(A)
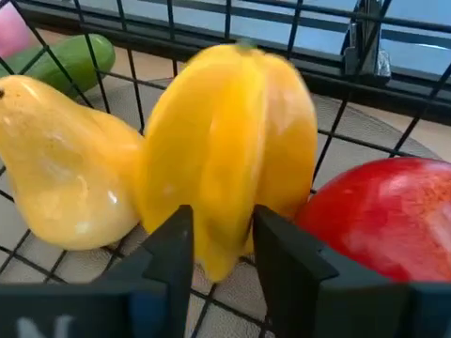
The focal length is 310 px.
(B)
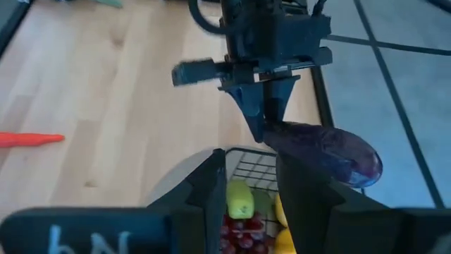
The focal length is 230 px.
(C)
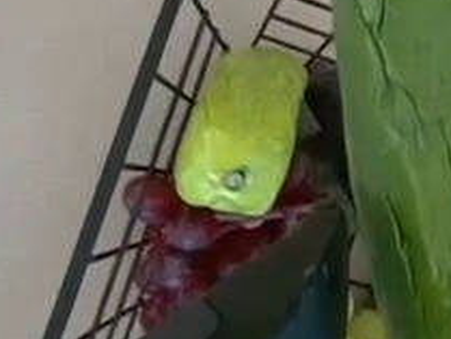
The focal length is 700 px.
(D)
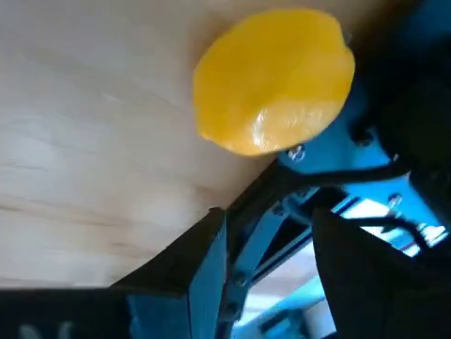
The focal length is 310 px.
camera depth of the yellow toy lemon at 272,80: 10.2 centimetres.
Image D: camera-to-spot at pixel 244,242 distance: 19.4 centimetres.
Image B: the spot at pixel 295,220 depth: 8.1 centimetres.
